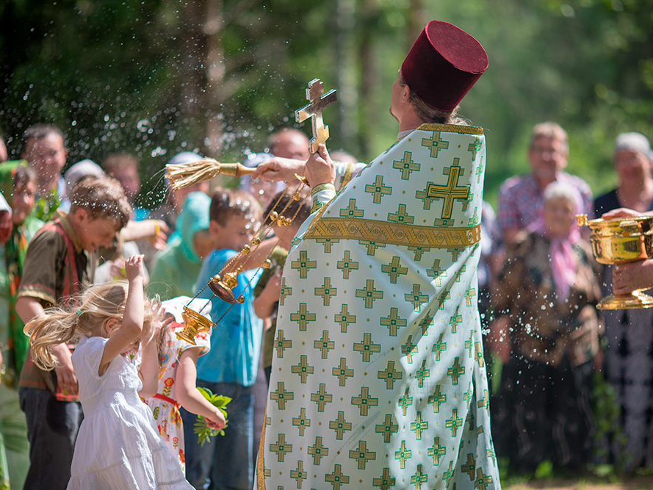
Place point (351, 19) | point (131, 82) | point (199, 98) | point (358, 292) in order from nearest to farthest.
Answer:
1. point (358, 292)
2. point (131, 82)
3. point (199, 98)
4. point (351, 19)

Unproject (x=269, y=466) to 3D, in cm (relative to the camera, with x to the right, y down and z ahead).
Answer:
(-24, 91, 644)

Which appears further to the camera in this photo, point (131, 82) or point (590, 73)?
point (590, 73)

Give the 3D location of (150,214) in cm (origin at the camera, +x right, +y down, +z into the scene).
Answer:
(-122, -21, 1085)

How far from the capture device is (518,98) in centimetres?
5778

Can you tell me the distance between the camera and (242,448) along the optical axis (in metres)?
8.61

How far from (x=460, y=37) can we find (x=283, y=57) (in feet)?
77.5

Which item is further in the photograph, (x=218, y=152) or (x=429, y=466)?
(x=218, y=152)

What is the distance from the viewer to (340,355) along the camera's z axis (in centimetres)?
629

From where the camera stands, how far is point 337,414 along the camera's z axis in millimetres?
6242

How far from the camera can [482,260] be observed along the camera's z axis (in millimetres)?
13887

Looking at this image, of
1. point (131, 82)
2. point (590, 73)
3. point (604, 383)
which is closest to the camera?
point (604, 383)

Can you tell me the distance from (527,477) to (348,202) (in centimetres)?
580

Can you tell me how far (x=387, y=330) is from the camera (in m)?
6.25

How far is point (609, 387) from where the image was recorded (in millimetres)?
12286

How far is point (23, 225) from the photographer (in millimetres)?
9759

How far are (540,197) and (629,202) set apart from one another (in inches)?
56.7

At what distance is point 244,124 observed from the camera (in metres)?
13.4

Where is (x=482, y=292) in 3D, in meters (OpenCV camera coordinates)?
(1.08, 0.33, 10.79)

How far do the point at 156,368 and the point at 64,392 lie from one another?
45.9 inches

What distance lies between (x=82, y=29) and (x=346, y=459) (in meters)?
14.1

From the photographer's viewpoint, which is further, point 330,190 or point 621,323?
point 621,323

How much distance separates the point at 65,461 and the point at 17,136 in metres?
3.68
